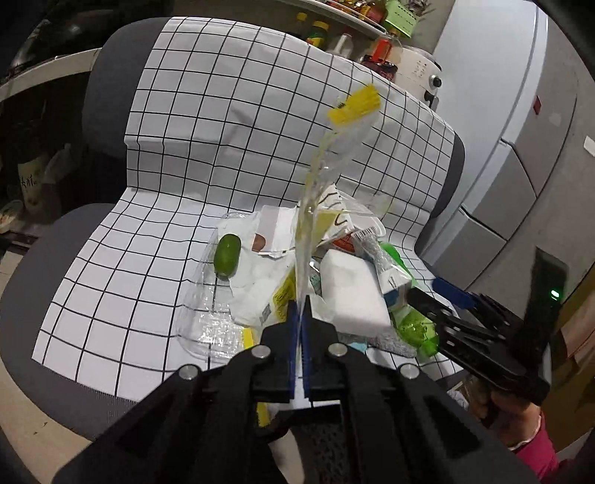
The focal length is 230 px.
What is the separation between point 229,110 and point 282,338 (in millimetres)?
348

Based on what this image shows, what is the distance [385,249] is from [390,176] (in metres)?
0.185

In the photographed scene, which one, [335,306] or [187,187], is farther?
[187,187]

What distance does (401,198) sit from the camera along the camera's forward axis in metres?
0.477

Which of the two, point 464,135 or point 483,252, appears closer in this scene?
point 464,135

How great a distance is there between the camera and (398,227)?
0.524 metres

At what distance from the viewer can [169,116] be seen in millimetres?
278

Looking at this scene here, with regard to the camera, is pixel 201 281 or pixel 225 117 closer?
pixel 201 281

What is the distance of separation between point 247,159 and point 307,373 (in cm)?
36.1

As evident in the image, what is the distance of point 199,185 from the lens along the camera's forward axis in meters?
0.375

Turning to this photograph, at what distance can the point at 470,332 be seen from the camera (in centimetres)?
13.1

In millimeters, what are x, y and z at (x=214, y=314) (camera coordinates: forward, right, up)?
(237, -91, -71)

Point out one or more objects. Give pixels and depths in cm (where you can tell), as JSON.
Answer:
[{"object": "white foam block", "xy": [353, 294], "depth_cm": 23.3}, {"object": "grey chair", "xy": [44, 268]}, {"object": "white checked cloth", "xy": [156, 238], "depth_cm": 29.6}, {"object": "small green fruit", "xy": [227, 255], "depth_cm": 27.1}]

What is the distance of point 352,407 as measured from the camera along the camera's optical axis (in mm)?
51

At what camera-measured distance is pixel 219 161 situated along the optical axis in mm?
351

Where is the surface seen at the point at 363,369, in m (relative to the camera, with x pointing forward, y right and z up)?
(0.066, 0.022, -0.039)

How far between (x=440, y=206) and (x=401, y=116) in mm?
257

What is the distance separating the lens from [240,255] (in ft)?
1.024
